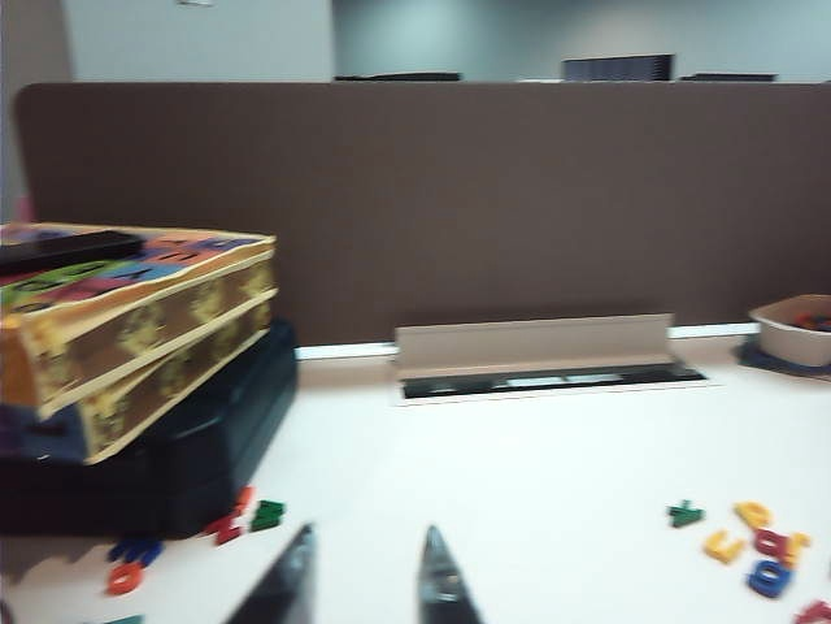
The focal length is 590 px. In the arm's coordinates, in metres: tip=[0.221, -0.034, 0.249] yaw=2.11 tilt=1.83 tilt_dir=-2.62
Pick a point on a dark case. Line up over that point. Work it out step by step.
Dark case: at (196, 460)
Where the gripper would land: below the image
Gap right in the image ≈ -0.170 m
Gap up in the image ≈ 0.316 m
Image right, in the arm's axes = (cos(yaw), sin(yaw)) = (cos(2.11), sin(2.11)) = (-0.513, 0.858)
Image up, in the arm's axes = (-sin(yaw), cos(yaw)) = (-0.858, -0.513)
Move = gap right × image right + gap up × image up = -0.170 × (-0.513, 0.858) + 0.316 × (-0.858, -0.513) = (-0.184, -0.308) m
New position = tip + move = (0.221, -0.034) + (-0.184, -0.308) = (0.037, -0.342) m
Length of the move = √((-0.184)² + (-0.308)²) = 0.359 m
Lined up to begin with (within 0.02 m)? 0.359 ≥ 0.02, so no
